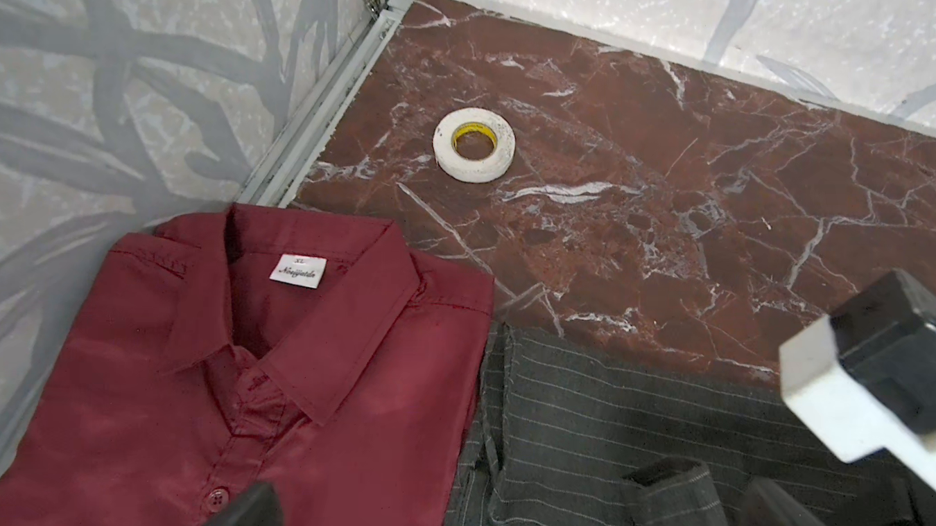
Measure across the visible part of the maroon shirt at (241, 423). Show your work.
True size ≈ 26.1 cm
Edge pixels: (43, 392), (456, 458)
Apparent size = √((456 - 43)² + (458 - 392)²) = 418 px
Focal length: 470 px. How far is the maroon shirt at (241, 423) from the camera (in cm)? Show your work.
Depth = focal length × true size / apparent size = 470 × 26.1 / 418 = 29.3 cm
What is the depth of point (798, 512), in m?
0.081
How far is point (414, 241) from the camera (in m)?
0.384
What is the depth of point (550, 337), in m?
0.328
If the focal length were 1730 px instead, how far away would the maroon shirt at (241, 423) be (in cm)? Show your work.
Depth = focal length × true size / apparent size = 1730 × 26.1 / 418 = 108.0 cm
